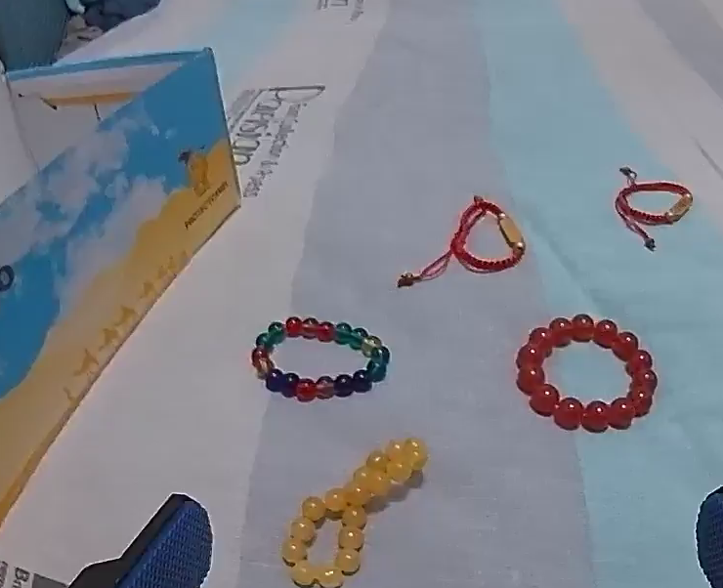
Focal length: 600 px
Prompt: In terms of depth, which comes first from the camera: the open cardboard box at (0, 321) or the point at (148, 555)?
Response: The point at (148, 555) is nearer the lens.

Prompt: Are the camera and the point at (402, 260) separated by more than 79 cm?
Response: no

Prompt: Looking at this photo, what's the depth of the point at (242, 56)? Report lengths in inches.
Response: The point at (242, 56) sits about 30.5 in away.

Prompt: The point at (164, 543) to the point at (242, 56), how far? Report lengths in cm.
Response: About 78.6 cm.

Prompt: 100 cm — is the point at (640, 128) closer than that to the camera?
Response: yes

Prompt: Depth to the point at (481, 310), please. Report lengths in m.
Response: I'd estimate 0.329 m.

